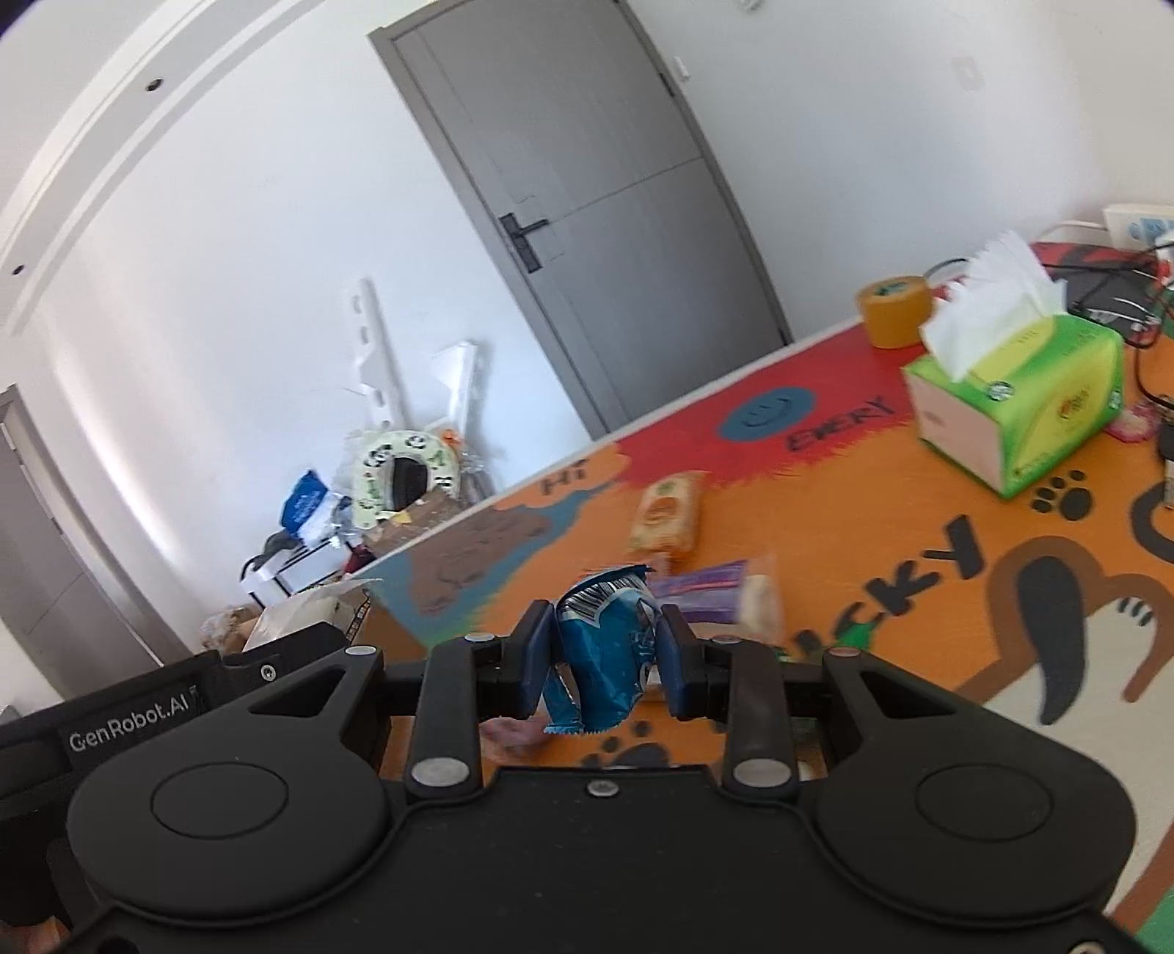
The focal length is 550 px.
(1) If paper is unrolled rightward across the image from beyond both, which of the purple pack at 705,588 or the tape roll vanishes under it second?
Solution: the tape roll
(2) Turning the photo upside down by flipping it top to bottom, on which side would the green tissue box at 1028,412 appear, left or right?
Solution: right
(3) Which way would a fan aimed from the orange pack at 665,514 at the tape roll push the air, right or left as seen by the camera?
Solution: right
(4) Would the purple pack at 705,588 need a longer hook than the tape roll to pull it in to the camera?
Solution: no
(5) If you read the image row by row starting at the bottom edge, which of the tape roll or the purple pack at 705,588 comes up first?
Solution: the purple pack
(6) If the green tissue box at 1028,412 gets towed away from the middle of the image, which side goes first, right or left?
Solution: right
